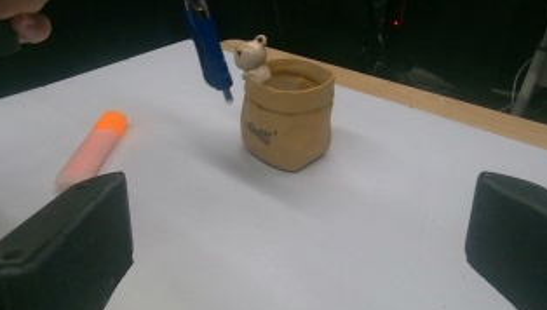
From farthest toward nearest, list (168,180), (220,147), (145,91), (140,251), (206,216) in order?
1. (145,91)
2. (220,147)
3. (168,180)
4. (206,216)
5. (140,251)

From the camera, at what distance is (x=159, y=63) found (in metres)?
0.564

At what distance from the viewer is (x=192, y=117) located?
0.422 metres

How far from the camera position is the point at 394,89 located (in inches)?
20.62

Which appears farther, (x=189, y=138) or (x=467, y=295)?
(x=189, y=138)

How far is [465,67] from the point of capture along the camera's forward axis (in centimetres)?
174.1

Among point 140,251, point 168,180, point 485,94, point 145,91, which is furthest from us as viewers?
point 485,94

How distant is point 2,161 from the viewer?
347mm

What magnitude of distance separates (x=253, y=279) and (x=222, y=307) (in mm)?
28

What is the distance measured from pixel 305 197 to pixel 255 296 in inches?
4.03

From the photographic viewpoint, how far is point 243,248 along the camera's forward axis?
26.2 centimetres

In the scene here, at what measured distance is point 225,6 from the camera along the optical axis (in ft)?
4.592

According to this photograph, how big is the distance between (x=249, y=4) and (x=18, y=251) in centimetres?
149.3

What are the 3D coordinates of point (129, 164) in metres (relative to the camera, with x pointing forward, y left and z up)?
(0.346, 0.134, -0.009)

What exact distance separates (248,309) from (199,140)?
20.2cm

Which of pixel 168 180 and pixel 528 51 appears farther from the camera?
pixel 528 51

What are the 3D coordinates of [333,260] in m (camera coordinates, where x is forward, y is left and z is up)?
(0.254, -0.040, -0.071)

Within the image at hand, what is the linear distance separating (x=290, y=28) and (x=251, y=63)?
1.306 meters

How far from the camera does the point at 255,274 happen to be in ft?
0.801

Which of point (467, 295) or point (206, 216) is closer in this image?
point (467, 295)

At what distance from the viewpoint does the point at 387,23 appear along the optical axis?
196.1 centimetres

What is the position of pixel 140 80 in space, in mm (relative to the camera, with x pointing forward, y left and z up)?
(509, 182, 101)

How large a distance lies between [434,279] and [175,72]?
427mm
